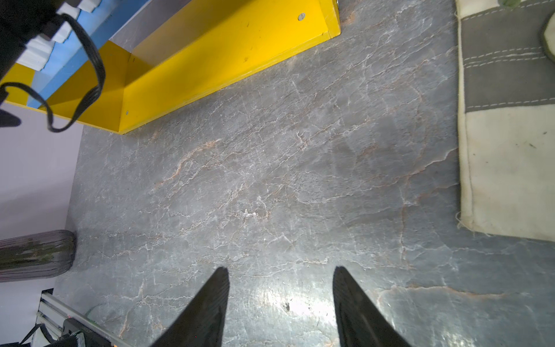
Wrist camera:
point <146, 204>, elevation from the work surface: 0.0 cm
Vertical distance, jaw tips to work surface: 11.2 cm
